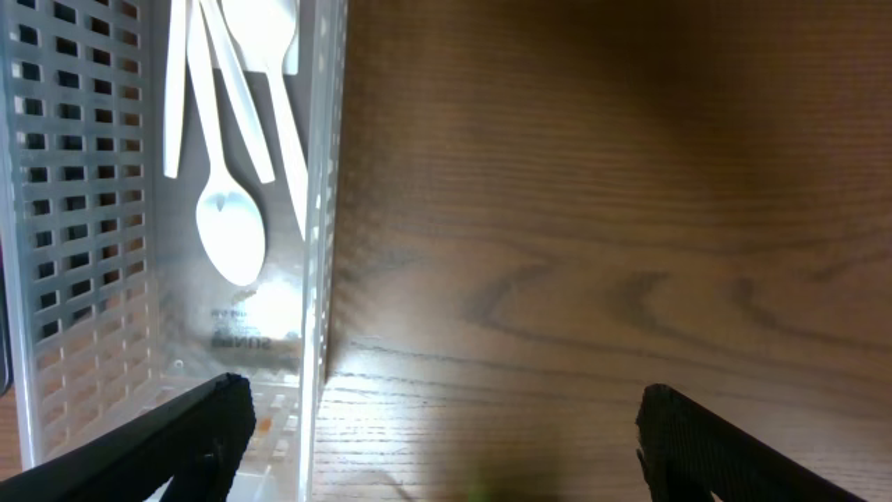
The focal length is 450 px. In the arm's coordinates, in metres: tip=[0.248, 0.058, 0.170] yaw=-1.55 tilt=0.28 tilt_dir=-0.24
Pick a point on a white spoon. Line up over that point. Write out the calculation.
White spoon: at (227, 214)
Going straight down, the gripper lands at: (420, 258)
Offset right in the image ≈ -0.110 m
Offset up in the image ≈ 0.028 m
Image right, in the arm's axes = (cos(yaw), sin(yaw)) = (cos(-1.55), sin(-1.55)) = (0.021, -1.000)
Image up, in the arm's axes = (-sin(yaw), cos(yaw)) = (1.000, 0.021)
Move = offset right * image right + offset up * image up = -0.110 * (0.021, -1.000) + 0.028 * (1.000, 0.021) = (0.026, 0.111) m
Goal = tip + move = (0.248, 0.058) + (0.026, 0.111) = (0.274, 0.169) m
Distance to move = sqrt(0.026^2 + 0.111^2) = 0.114 m
Lined up before the move (within 0.02 m)? 0.114 >= 0.02, so no
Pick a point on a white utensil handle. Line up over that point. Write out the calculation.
White utensil handle: at (230, 67)
Going straight down, the gripper lands at: (420, 258)
Offset right in the image ≈ -0.103 m
Offset up in the image ≈ 0.107 m
Image right, in the arm's axes = (cos(yaw), sin(yaw)) = (cos(-1.55), sin(-1.55)) = (0.021, -1.000)
Image up, in the arm's axes = (-sin(yaw), cos(yaw)) = (1.000, 0.021)
Move = offset right * image right + offset up * image up = -0.103 * (0.021, -1.000) + 0.107 * (1.000, 0.021) = (0.105, 0.105) m
Goal = tip + move = (0.248, 0.058) + (0.105, 0.105) = (0.353, 0.163) m
Distance to move = sqrt(0.105^2 + 0.105^2) = 0.148 m
Lined up before the move (within 0.02 m)? 0.148 >= 0.02, so no
